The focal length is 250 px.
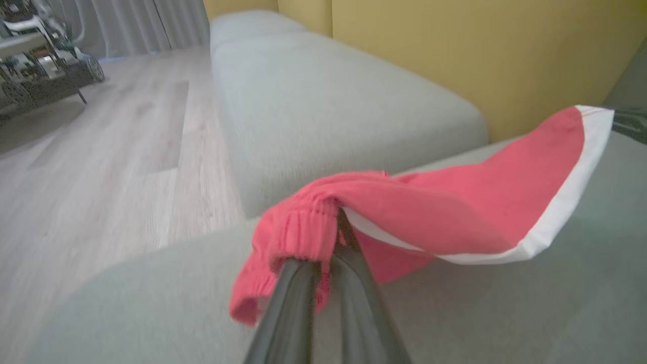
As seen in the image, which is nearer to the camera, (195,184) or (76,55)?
(195,184)

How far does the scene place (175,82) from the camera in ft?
6.175

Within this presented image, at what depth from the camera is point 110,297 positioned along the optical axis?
0.787 ft

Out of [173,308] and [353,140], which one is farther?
[353,140]

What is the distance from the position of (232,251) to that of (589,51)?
2.355 ft

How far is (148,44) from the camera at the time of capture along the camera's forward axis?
2.720 metres

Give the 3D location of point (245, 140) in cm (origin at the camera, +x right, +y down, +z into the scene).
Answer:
(-15.8, -10.7, 50.0)

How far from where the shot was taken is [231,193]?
0.880 metres

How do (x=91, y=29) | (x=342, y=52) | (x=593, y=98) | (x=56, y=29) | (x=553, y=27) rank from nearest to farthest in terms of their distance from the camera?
1. (x=553, y=27)
2. (x=593, y=98)
3. (x=342, y=52)
4. (x=56, y=29)
5. (x=91, y=29)

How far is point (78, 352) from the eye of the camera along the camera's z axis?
20.0 cm

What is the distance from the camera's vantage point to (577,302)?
0.621 ft

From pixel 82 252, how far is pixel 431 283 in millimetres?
980

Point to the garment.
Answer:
(454,202)

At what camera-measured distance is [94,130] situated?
1.328 metres

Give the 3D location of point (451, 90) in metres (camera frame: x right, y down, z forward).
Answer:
(0.354, -0.284, 0.673)

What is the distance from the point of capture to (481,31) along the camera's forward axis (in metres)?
0.555

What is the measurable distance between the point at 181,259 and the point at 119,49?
3.617 meters

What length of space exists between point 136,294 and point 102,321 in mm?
33

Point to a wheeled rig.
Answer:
[45, 61]
